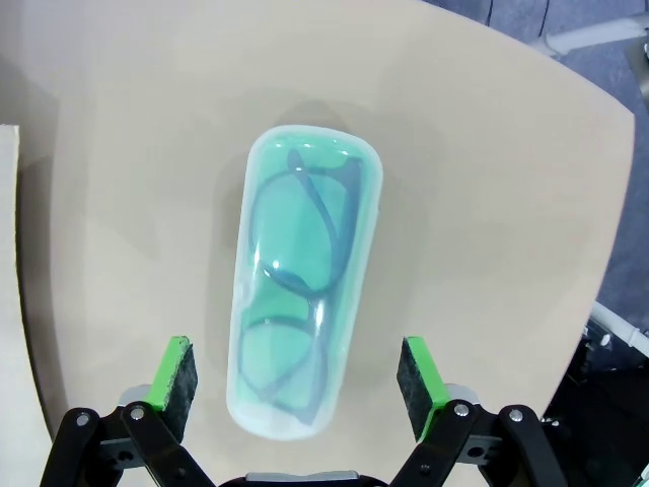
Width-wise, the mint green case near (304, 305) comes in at 7 centimetres.
